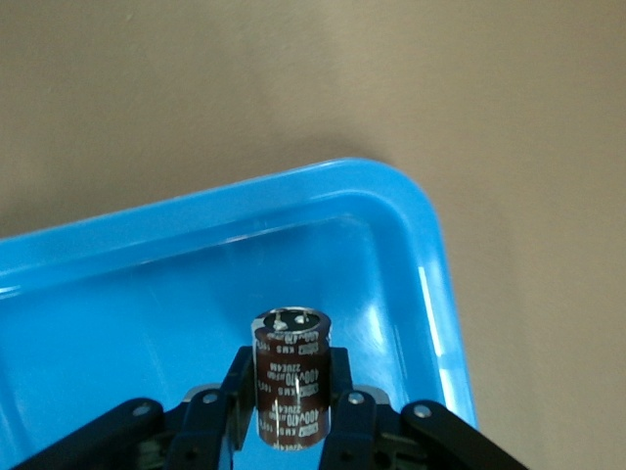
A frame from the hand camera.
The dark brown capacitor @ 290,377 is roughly 3 cm across.
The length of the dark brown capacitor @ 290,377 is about 5 cm.
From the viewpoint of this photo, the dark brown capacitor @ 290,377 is 13 cm away.
